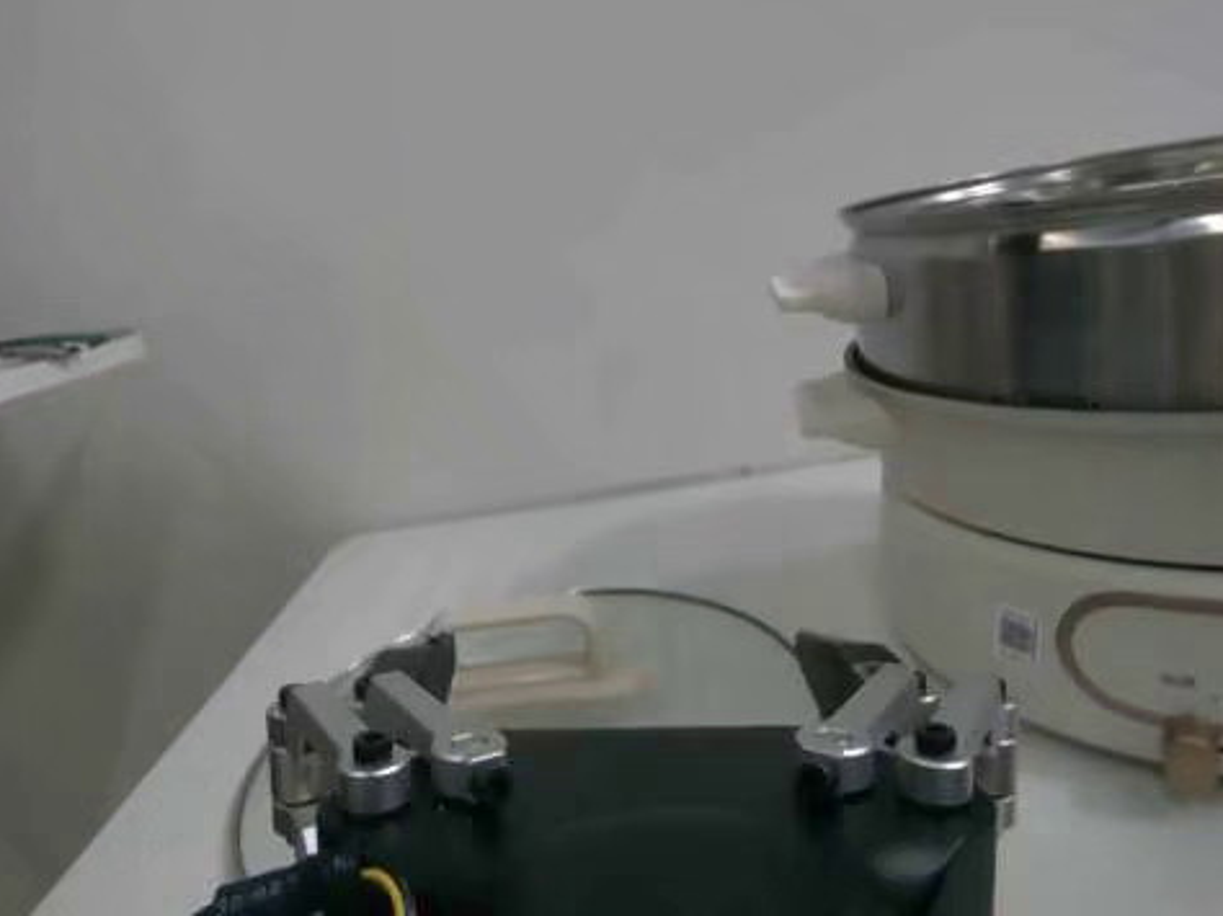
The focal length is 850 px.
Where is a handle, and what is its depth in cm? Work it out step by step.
Pixel: (837, 287)
Edge pixels: (782, 276), (891, 296)
Size in pixels = √((891 - 782)² + (296 - 276)²) = 111 px
Real size ≈ 5.0 cm
Distance = focal length · real size / size in pixels = 850 · 5.0 / 111 = 38.3 cm
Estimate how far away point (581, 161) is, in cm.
66.8
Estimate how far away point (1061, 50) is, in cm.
62.7
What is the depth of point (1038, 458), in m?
0.309
